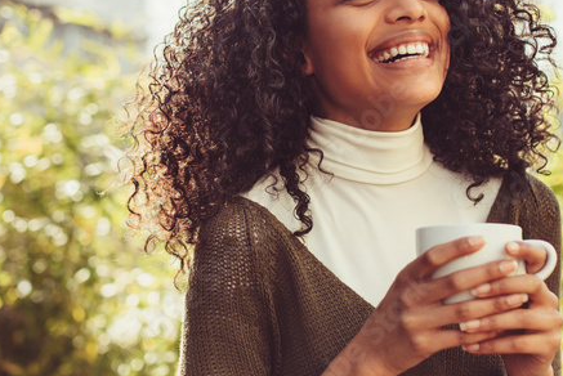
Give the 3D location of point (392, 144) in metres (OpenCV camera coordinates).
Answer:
(0.14, -0.06, 1.04)

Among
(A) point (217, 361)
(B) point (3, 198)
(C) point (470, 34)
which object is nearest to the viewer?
(A) point (217, 361)

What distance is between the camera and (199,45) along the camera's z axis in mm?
1139

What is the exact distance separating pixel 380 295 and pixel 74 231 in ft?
4.59

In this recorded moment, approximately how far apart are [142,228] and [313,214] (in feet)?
0.87

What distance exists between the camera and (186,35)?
118cm

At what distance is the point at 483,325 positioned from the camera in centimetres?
81

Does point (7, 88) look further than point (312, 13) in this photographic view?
Yes

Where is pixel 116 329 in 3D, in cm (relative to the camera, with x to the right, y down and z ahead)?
(-48, 41, 239)

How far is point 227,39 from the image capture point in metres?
1.09

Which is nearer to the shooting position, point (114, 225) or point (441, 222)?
point (441, 222)

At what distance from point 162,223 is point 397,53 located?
39 centimetres

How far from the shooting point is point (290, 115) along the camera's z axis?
1058 millimetres

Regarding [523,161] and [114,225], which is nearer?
[523,161]

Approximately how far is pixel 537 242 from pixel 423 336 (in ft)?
0.50

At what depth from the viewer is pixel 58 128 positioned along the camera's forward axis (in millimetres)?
2215

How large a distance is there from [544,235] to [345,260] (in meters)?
0.30

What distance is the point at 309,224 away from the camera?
1007mm

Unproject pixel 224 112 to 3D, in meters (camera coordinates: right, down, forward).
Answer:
(-0.08, -0.10, 1.08)

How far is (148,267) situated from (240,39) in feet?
4.36

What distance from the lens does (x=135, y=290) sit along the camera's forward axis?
7.54 feet

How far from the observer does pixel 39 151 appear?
217cm

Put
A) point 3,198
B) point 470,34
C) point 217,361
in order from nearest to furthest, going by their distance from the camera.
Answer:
point 217,361 → point 470,34 → point 3,198
